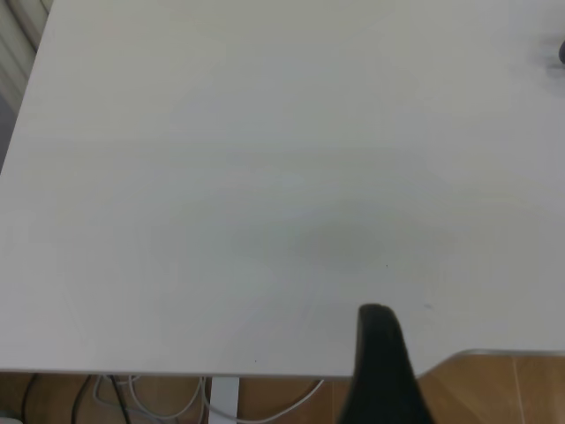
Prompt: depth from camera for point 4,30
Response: ~65.8 centimeters

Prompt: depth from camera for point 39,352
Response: ~47.9 centimeters

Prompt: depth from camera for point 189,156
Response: ~55.5 centimeters

